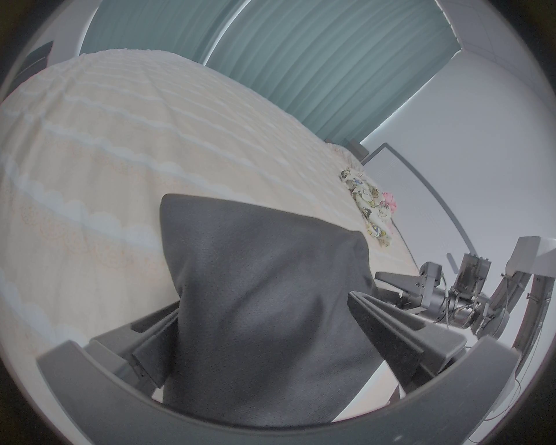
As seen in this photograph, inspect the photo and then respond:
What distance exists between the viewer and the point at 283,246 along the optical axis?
0.389 ft

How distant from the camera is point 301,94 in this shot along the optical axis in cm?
111.0

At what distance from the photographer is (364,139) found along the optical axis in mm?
1501

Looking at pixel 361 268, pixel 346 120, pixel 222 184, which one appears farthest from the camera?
pixel 346 120

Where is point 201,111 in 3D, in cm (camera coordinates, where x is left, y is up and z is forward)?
(14.3, 21.1, 22.3)

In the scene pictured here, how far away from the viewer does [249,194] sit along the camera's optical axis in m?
0.176

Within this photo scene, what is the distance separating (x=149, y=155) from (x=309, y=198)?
0.248 meters

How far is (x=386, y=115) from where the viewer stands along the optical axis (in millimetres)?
1256

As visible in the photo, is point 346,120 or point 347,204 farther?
point 346,120

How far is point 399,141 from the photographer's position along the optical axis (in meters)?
1.122

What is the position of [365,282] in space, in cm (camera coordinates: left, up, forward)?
(-12.1, -8.2, 18.0)

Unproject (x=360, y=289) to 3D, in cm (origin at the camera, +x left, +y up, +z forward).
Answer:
(-10.6, -8.5, 16.8)

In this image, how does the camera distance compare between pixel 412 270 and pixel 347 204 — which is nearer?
pixel 347 204

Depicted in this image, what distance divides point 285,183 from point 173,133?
0.182 metres

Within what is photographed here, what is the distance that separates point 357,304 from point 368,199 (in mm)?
565

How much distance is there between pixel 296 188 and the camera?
0.268 m

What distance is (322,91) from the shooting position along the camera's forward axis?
109.6 cm

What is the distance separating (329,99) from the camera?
115.9cm

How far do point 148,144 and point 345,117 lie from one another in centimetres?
182.5

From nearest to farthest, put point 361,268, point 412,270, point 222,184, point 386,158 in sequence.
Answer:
point 222,184
point 361,268
point 412,270
point 386,158

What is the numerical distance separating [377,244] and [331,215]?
0.850 ft

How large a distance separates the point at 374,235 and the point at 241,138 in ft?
1.500

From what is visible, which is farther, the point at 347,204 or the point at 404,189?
the point at 404,189
